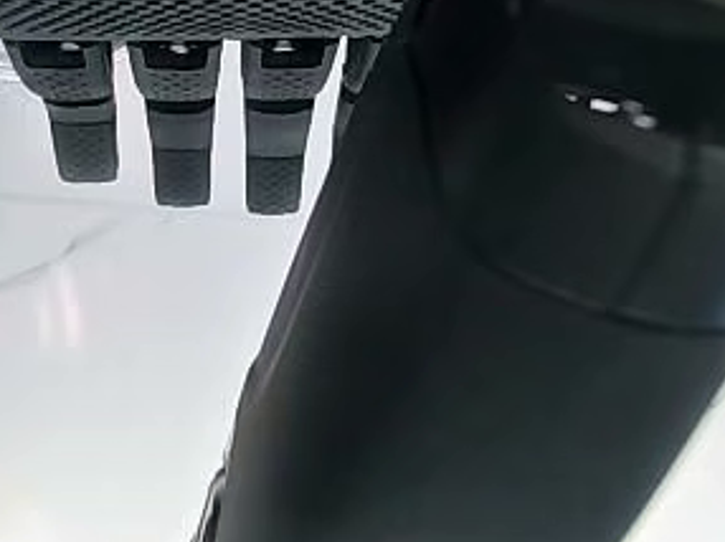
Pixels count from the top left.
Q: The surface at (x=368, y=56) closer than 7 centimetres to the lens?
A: nope
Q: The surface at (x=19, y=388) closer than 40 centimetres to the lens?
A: nope
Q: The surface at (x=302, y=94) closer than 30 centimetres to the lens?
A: yep
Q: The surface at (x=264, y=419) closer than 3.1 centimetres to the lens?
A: nope
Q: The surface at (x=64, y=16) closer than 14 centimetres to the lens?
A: yep
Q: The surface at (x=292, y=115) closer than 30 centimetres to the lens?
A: yep
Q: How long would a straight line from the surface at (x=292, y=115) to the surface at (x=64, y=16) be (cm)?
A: approximately 8.1 centimetres
